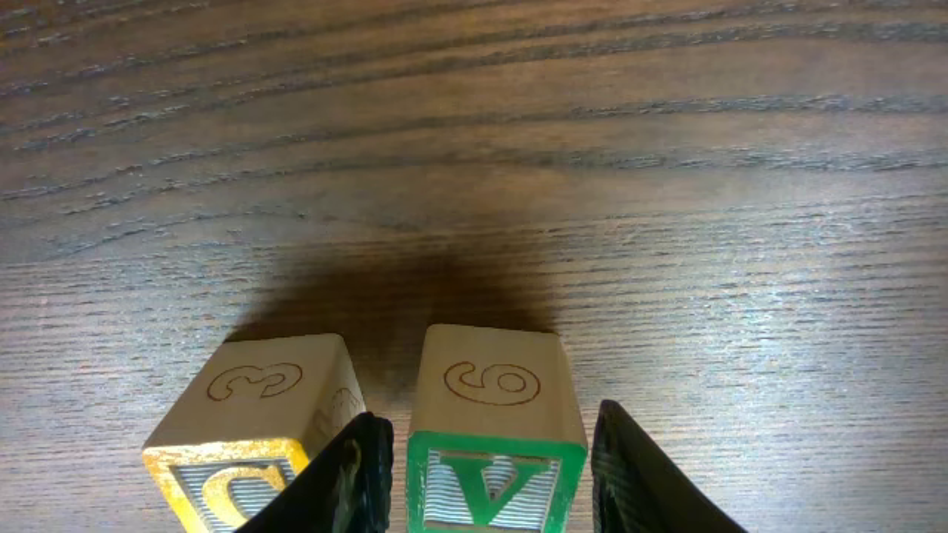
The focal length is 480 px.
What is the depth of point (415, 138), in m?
0.086
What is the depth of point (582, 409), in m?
0.116
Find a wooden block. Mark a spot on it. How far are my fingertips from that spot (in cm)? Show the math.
Where the fingertips would meet: at (470, 438), depth: about 9.5 cm
Wooden block: at (495, 434), depth: about 8.0 cm
Ahead = object depth - fingertip depth = 8.0 - 9.5 = -1.5 cm
Right of the fingertips: about 0.4 cm
Down from the fingertips: about -0.6 cm
Distance = sqrt(ahead^2 + right^2 + down^2) = sqrt((-1.5)^2 + 0.4^2 + (-0.6)^2) = 1.7 cm
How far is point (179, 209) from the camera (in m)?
0.094
